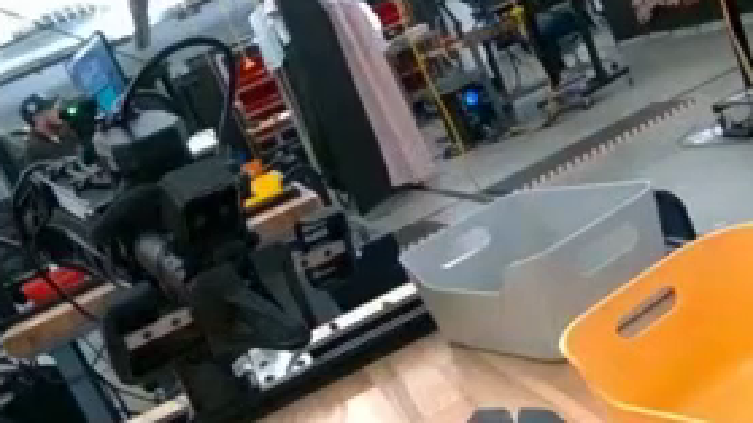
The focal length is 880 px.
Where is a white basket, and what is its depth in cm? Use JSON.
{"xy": [527, 262], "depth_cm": 58.8}
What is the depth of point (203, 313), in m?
0.579
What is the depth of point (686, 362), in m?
0.480
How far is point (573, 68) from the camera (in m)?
5.645
